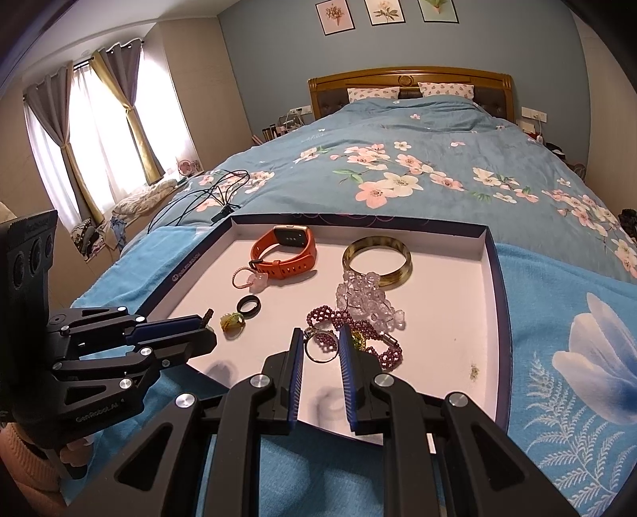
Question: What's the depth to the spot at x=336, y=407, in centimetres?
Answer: I'd say 13.2 centimetres.

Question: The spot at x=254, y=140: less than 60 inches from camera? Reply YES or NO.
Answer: NO

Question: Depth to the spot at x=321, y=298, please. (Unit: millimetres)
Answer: It's roughly 201 millimetres from the lens.

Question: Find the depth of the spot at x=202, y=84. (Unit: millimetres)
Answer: Looks like 1728 millimetres.

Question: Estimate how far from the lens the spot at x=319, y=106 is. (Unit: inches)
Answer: Roughly 74.8 inches from the viewpoint.

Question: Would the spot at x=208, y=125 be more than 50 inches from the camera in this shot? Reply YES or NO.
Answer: YES

